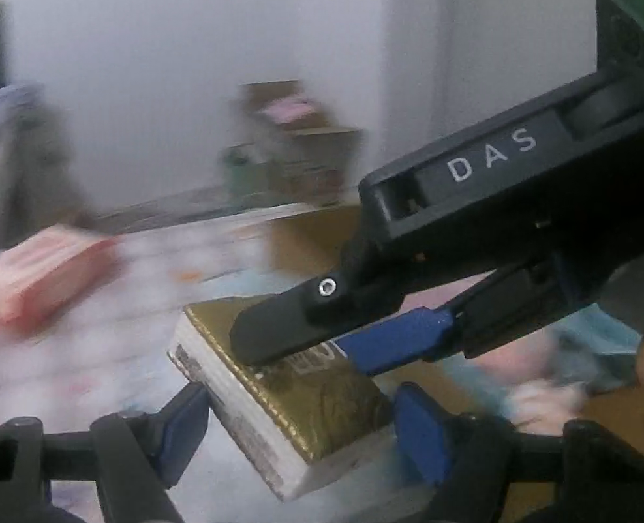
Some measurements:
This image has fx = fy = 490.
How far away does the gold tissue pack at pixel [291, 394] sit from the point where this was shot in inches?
5.5 inches
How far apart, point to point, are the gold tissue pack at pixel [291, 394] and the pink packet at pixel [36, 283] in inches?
18.0 inches
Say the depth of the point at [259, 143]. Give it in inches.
78.8 inches
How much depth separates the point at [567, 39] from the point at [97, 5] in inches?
10.4 inches
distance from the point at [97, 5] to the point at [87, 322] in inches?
64.8 inches
